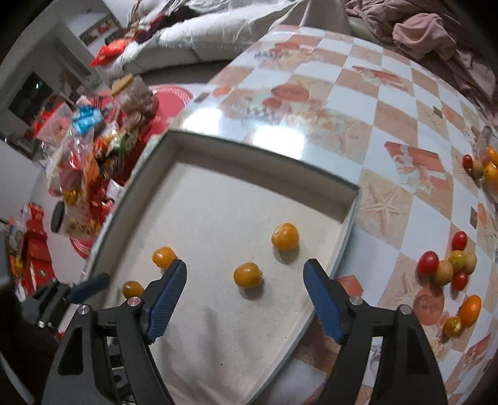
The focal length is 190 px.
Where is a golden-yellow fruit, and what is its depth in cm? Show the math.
Position in the image: (248, 274)
Edge pixels: (233, 275), (261, 275)
Size in the image = 261 - 233 = 28 px
Physical size ~ 2.2 cm
Distance from the camera = focal length * physical size / size in the image = 190 * 2.2 / 28 = 14.9 cm
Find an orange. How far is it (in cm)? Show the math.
Position in the image: (286, 235)
Edge pixels: (285, 222), (285, 250)
Size in the image = 250 - 222 = 28 px
Physical size ~ 2.2 cm
Distance from the camera = focal length * physical size / size in the image = 190 * 2.2 / 28 = 14.9 cm
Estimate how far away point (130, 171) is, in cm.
45.4
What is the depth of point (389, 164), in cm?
15.6
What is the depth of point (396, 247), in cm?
13.3
